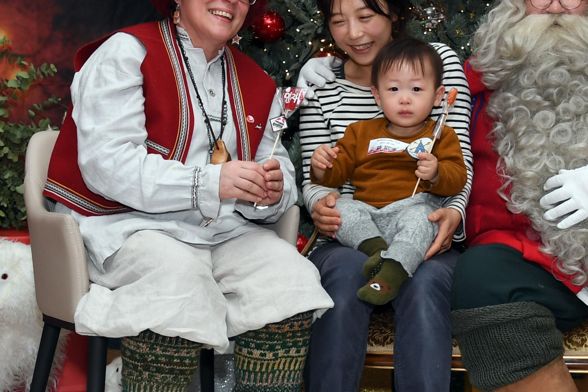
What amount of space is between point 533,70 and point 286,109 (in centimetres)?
64

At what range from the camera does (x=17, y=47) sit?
4187 millimetres

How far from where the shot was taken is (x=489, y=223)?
267cm

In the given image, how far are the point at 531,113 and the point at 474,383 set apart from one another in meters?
0.71

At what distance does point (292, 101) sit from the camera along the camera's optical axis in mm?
2674

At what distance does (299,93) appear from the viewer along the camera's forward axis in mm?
2674

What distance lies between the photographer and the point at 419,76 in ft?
8.79

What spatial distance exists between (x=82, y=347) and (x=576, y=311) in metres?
2.05

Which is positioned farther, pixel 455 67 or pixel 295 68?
pixel 295 68

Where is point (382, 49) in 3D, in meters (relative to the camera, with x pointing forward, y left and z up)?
(2.78, -0.24, 0.39)

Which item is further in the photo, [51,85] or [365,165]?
[51,85]

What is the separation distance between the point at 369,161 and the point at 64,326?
0.87 meters

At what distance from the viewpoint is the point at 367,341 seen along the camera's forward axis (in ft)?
8.50

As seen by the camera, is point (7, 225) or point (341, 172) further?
point (7, 225)

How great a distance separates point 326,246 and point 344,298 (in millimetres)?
269

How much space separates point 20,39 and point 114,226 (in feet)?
6.29

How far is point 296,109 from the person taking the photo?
9.11 feet

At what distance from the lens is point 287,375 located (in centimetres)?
246

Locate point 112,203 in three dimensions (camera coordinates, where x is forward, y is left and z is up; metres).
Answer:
(2.56, 0.44, -0.02)

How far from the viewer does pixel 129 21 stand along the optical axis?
4450mm

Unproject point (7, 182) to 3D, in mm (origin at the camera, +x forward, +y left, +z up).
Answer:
(3881, 1032, 49)

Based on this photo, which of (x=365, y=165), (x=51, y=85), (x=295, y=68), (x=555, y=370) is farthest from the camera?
(x=51, y=85)

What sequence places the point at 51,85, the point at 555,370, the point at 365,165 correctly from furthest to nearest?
1. the point at 51,85
2. the point at 365,165
3. the point at 555,370
